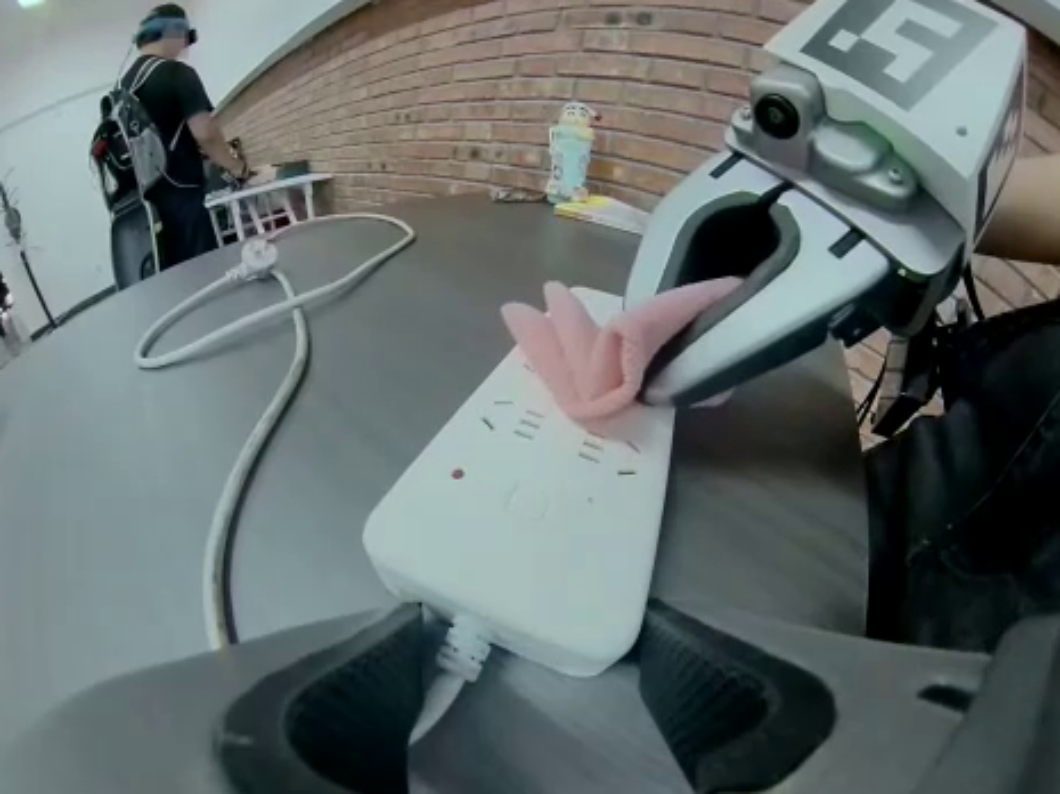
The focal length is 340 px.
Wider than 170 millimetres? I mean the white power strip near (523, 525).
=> nope
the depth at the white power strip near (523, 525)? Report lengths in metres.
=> 0.100 metres
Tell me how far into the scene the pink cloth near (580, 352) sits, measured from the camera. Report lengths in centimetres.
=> 14.2 centimetres
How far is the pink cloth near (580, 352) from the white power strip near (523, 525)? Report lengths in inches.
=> 3.1 inches
